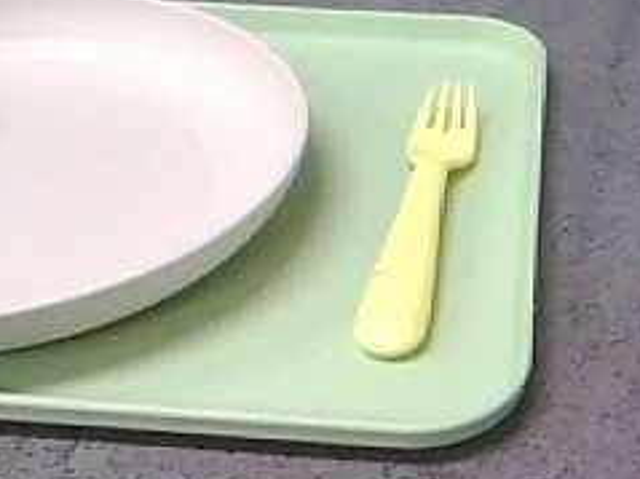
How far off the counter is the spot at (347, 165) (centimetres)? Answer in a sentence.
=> The spot at (347, 165) is 0.0 centimeters above the counter.
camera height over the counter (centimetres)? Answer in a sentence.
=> The camera is 25.3 centimeters above the counter.
